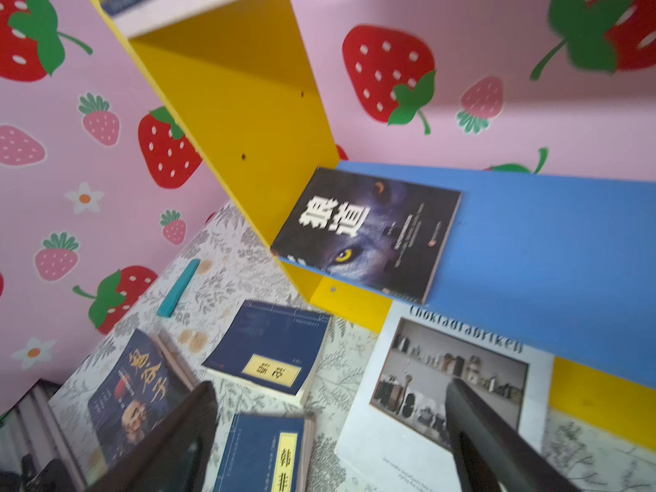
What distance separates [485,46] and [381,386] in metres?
0.472

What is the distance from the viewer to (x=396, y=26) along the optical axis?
0.441m

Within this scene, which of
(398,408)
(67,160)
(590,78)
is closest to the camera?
(398,408)

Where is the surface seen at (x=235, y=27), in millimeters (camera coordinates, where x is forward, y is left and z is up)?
(275, 93, 207)

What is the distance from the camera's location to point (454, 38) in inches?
16.19

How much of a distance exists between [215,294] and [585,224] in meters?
0.598

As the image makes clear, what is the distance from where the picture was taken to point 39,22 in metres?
0.485

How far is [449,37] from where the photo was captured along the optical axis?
41.3cm

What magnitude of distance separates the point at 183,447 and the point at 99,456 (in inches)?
22.19

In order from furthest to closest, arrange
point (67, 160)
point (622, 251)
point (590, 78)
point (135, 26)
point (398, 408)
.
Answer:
1. point (67, 160)
2. point (590, 78)
3. point (398, 408)
4. point (622, 251)
5. point (135, 26)

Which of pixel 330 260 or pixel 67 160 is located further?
pixel 67 160

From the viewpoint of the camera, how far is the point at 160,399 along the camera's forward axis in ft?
1.506

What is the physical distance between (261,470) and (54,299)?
0.564 m

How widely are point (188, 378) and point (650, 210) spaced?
2.120 ft

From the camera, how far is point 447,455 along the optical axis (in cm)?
28.1

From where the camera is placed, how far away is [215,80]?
0.886ft

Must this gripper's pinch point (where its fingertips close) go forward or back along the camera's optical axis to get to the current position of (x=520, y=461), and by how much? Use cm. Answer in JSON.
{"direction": "back", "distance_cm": 3.5}

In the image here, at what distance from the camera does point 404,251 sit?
306 millimetres

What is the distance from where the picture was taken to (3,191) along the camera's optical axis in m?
0.497

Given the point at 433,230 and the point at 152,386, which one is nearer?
the point at 433,230

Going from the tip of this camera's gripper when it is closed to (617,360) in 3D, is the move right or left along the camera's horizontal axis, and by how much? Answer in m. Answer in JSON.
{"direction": "right", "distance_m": 0.215}

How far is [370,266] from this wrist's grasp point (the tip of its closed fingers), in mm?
220

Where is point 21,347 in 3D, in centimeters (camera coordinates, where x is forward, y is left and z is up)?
(56.2, 61.4, -19.0)

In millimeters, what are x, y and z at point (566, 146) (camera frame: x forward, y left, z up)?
(433, -382, 149)

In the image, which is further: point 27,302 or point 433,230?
point 27,302

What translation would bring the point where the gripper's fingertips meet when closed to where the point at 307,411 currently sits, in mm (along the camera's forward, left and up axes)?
(300, 29, -170)

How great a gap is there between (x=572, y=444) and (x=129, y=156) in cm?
88.1
